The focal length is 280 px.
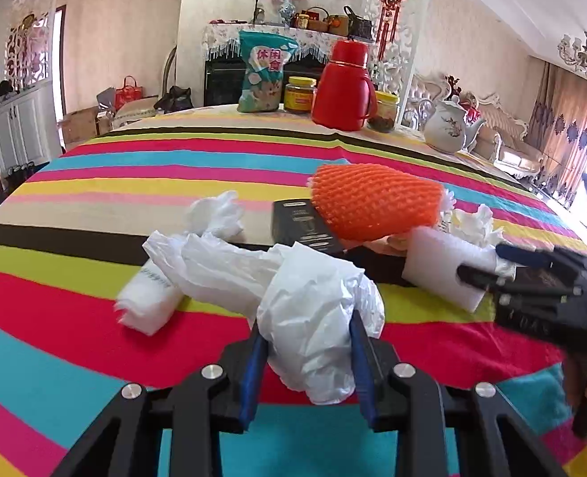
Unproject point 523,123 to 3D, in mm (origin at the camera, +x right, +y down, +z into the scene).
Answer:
(3961, -2097, 3223)

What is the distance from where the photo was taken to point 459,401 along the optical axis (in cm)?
6.0

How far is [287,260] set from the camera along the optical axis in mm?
119

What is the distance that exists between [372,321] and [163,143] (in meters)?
0.512

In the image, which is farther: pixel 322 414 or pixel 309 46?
pixel 309 46

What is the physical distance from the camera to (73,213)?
279 millimetres

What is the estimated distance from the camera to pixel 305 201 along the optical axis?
0.269 m

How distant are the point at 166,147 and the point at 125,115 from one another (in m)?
2.366

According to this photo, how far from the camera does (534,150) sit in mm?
3104

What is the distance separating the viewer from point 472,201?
16.78 inches

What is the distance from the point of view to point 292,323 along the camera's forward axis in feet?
0.322

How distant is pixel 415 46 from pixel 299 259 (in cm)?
242.3

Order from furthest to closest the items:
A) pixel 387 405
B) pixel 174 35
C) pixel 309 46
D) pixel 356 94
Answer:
pixel 174 35 > pixel 309 46 > pixel 356 94 > pixel 387 405

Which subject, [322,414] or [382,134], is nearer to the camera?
[322,414]

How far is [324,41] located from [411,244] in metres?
2.486

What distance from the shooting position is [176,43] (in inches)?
73.58

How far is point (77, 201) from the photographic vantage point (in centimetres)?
30.1

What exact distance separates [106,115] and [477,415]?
4.098 metres

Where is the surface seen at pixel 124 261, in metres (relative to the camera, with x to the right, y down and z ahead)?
(-0.163, 0.020, 0.228)

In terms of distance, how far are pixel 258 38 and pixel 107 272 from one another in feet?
2.189

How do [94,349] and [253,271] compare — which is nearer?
[253,271]

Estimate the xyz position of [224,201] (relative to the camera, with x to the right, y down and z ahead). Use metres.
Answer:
(-0.066, -0.035, 0.257)

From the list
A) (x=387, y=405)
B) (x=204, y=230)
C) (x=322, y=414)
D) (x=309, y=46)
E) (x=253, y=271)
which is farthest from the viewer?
(x=309, y=46)
